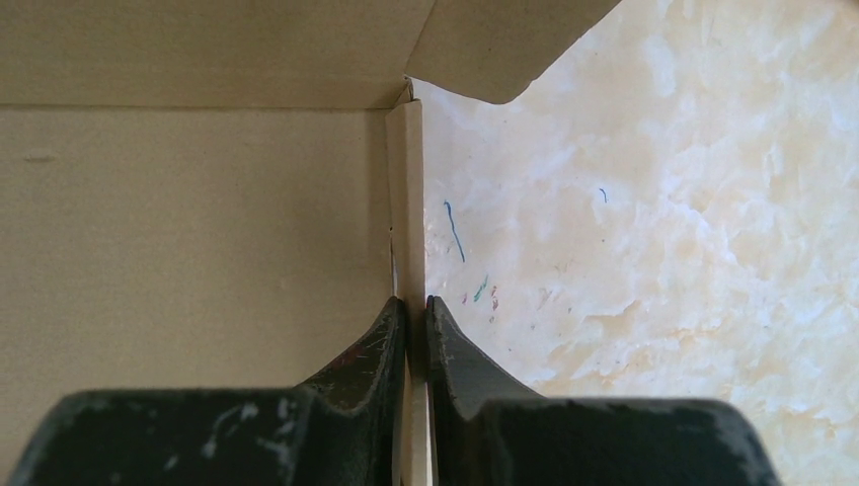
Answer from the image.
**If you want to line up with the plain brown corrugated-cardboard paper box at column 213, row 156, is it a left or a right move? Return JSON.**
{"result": "left"}

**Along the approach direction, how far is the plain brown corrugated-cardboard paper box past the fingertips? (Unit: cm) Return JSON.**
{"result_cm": 2.8}

